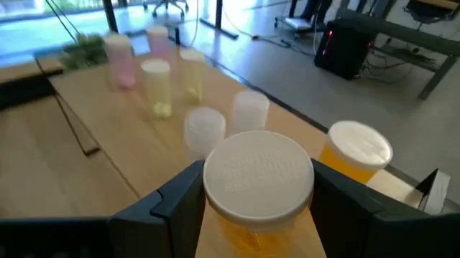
Determine whether the pink bottle at x=118, y=49 is narrower than 6 cm.
yes

will need to grip the white cap at x=259, y=175, how wide is it
Give it in cm. Tell me briefly.
roughly 4.3 cm

How long is the pink bottle at x=118, y=49, as best you can tell in cm? Tell me briefly.
Roughly 6.3 cm at its longest.

